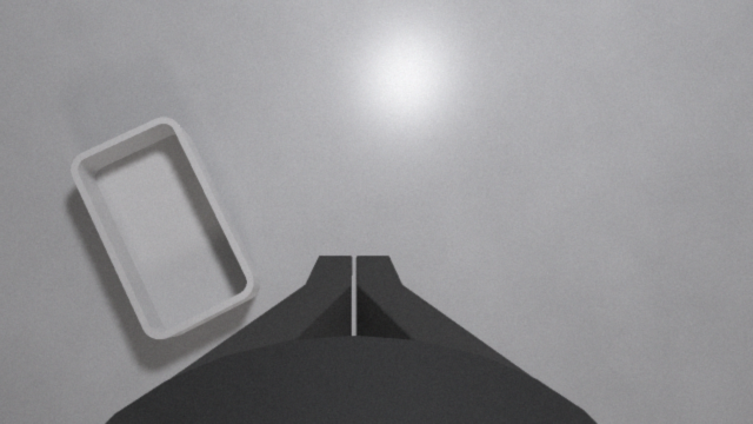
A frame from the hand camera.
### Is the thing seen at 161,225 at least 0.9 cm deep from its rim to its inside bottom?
yes

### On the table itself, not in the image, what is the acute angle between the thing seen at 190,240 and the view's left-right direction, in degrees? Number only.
63

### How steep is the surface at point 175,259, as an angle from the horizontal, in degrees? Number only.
0

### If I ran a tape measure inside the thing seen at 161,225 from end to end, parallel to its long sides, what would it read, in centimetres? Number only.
8.4

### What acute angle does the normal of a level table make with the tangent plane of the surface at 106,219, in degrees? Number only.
1

